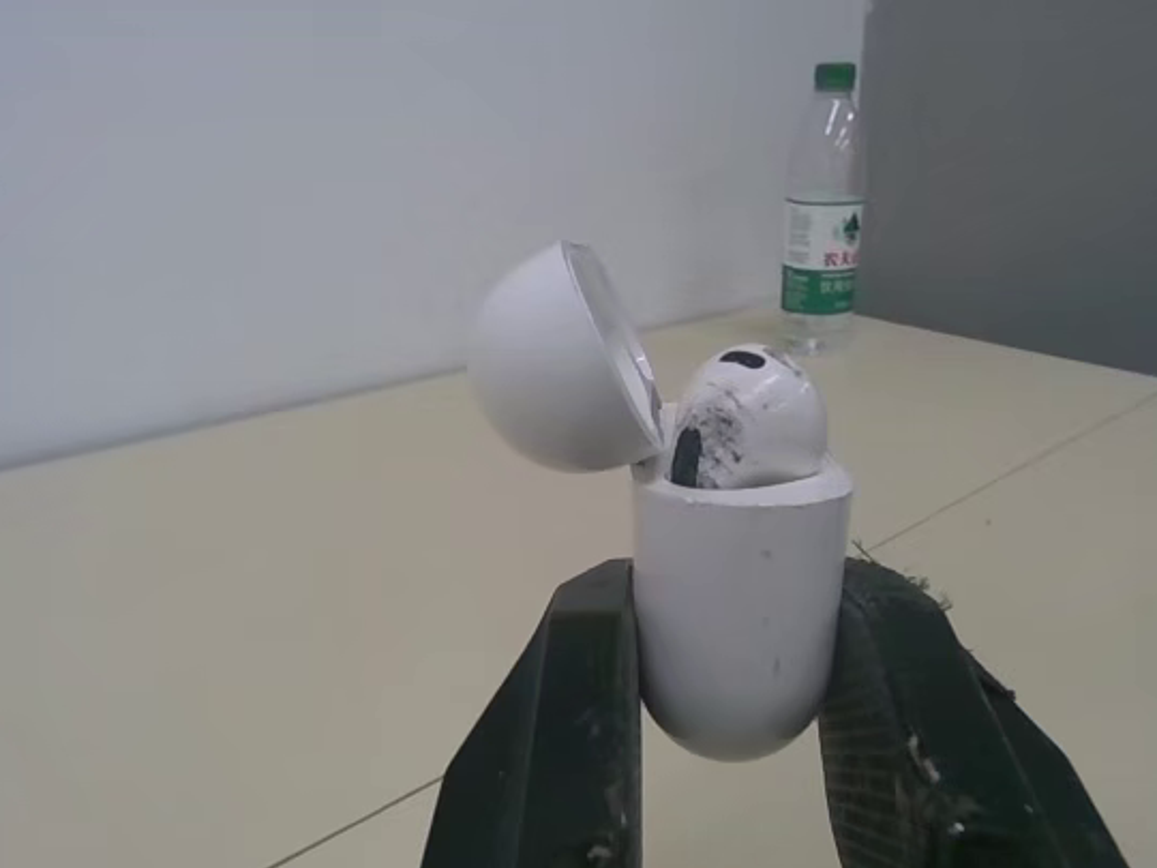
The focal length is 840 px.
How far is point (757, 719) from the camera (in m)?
0.079
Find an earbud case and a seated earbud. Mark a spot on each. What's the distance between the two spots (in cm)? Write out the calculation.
Earbud case: pixel (740, 609), depth ~ 7.5 cm
Seated earbud: pixel (744, 414), depth ~ 7.5 cm
Difference across the image ~ 1.7 cm
Depth difference = 7.5 - 7.5 = 0.0 cm
Distance = sqrt(difference across the image**2 + depth difference**2) = sqrt(1.7**2 + 0.0**2) = 1.7 cm
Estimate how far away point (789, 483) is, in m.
0.076
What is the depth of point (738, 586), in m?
0.074
